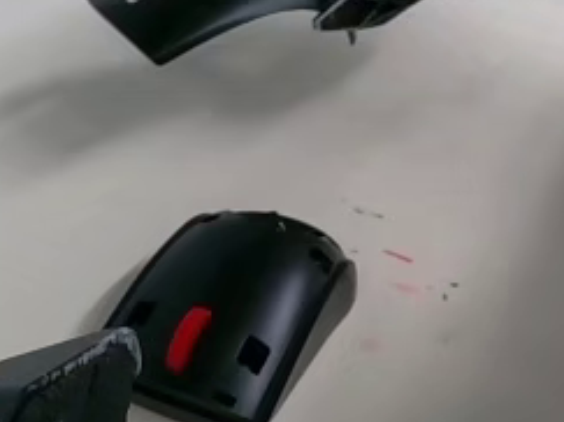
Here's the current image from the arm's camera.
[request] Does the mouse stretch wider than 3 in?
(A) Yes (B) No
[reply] (B) No
